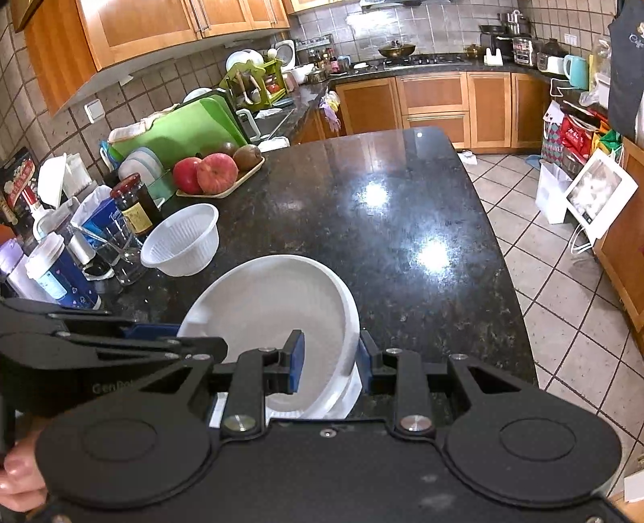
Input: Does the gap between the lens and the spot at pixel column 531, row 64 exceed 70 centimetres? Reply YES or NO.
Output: YES
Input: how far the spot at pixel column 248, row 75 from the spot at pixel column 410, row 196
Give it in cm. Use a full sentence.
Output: The distance of the spot at pixel column 248, row 75 from the spot at pixel column 410, row 196 is about 170.0 centimetres.
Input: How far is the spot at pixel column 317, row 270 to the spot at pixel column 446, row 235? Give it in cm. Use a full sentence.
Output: Measured point to point, the spot at pixel column 317, row 270 and the spot at pixel column 446, row 235 are 21.0 centimetres apart.
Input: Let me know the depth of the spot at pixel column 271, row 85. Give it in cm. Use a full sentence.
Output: Relative to the camera, the spot at pixel column 271, row 85 sits at a depth of 177.9 centimetres.
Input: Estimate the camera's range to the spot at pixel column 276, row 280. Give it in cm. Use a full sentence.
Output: The spot at pixel column 276, row 280 is at a depth of 19.2 centimetres.
